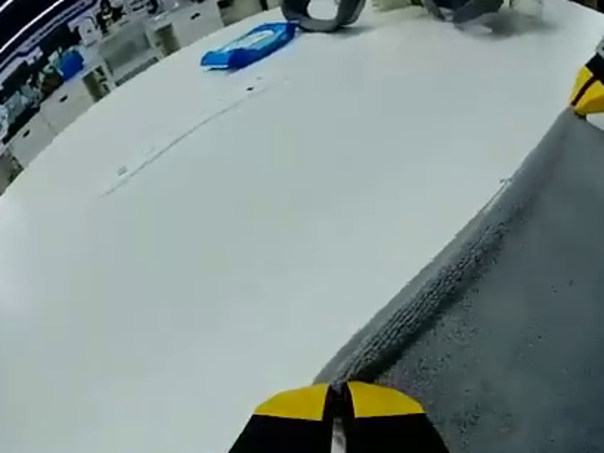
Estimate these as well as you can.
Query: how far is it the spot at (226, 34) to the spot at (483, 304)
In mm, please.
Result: roughly 868 mm
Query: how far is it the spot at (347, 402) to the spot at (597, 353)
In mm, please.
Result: roughly 136 mm
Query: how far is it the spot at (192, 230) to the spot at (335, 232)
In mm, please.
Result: roughly 116 mm
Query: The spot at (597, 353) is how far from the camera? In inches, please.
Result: roughly 3.8 in
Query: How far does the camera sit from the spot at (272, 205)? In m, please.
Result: roughly 0.233 m
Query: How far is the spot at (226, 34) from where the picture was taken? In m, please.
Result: roughly 0.720 m
